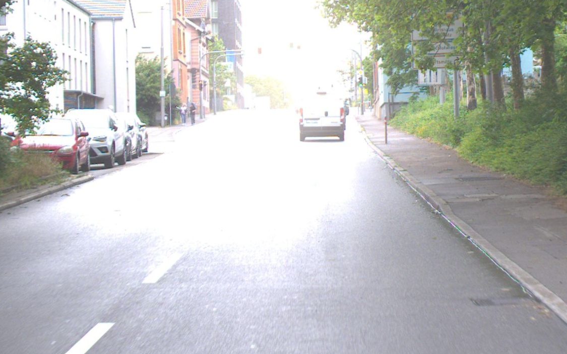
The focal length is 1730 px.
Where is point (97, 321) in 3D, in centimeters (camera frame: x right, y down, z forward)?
(-138, 106, 1287)

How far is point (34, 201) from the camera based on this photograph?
2790cm

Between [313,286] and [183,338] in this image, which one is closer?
[183,338]

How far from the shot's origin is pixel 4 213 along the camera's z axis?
25.1 meters

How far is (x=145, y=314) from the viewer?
12929mm

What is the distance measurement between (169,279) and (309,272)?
147 cm

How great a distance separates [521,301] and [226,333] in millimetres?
3104

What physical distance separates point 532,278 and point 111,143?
1203 inches

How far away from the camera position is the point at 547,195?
2714cm

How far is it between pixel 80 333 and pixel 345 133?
65.7 metres

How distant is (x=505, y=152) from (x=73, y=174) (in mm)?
10817

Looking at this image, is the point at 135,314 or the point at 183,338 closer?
the point at 183,338

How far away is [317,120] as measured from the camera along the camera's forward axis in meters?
76.6

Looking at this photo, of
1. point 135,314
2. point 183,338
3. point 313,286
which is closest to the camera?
point 183,338

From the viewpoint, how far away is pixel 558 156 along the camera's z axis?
30.6 metres

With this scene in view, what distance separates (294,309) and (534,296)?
238 centimetres

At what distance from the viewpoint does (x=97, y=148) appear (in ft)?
136

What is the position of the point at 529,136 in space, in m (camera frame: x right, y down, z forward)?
(5.46, -0.89, 38.22)

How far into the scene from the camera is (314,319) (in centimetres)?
1282

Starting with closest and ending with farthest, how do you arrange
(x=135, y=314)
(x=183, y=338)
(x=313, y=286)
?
(x=183, y=338)
(x=135, y=314)
(x=313, y=286)

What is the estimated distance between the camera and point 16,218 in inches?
954

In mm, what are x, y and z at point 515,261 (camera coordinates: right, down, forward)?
(2317, 839, 17193)
